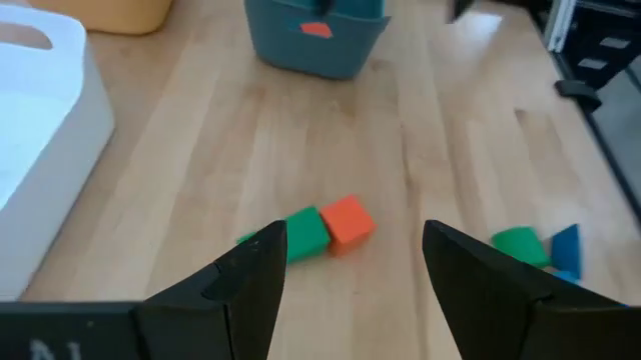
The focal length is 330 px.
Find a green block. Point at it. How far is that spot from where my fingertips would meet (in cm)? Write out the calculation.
Where the fingertips would meet: pixel (353, 239), depth ≈ 11.0 cm
Green block: pixel (303, 233), depth ≈ 22.7 cm
Ahead = object depth − fingertip depth = 22.7 − 11.0 = 11.7 cm
Right of the fingertips ≈ -2.3 cm
Down from the fingertips ≈ 1.6 cm
Distance = √(ahead² + right² + down²) = √(11.7² + (-2.3)² + 1.6²) = 12.0 cm
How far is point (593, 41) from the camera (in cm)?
54.4
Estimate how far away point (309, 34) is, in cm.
30.9
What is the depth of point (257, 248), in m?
0.082
